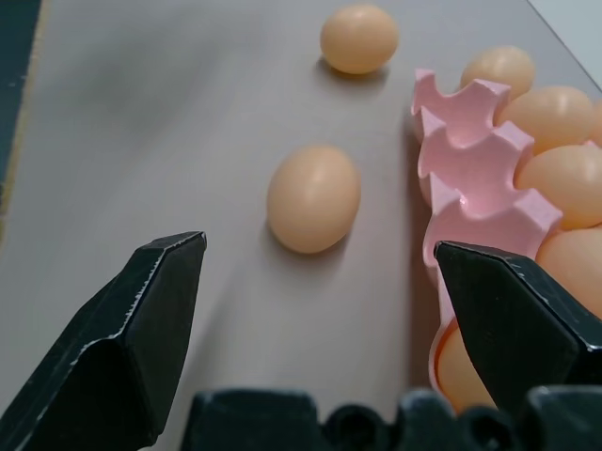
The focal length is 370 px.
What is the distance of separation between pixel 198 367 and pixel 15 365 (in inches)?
2.41

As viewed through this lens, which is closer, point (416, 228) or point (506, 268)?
point (506, 268)

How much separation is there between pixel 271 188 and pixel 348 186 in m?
0.033

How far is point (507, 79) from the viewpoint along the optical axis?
0.704 feet

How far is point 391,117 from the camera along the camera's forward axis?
22.7 centimetres

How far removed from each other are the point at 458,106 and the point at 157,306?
8.12 inches

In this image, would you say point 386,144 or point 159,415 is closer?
point 159,415

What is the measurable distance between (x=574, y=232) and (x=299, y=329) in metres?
0.120

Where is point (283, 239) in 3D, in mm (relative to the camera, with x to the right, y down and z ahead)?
(-6, 6, 152)

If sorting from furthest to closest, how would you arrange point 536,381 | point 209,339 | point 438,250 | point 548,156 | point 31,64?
point 31,64 > point 548,156 > point 209,339 > point 438,250 > point 536,381

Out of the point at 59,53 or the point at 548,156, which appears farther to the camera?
the point at 59,53

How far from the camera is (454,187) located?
0.621 feet

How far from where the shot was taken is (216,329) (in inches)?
5.64

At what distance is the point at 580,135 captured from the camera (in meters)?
0.184

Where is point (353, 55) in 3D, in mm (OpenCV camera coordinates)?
(33, -100, 218)

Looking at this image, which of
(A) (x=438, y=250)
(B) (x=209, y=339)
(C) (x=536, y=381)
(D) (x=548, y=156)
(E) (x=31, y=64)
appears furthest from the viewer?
(E) (x=31, y=64)

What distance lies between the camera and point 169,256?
74mm

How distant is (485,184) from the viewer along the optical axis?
182 mm

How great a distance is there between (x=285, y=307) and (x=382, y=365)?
0.045 m

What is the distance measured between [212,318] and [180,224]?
0.150 ft

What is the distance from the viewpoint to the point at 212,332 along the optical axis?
0.467ft

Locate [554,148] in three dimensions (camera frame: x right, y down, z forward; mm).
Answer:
(119, -35, 170)

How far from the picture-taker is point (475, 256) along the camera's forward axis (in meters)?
0.082
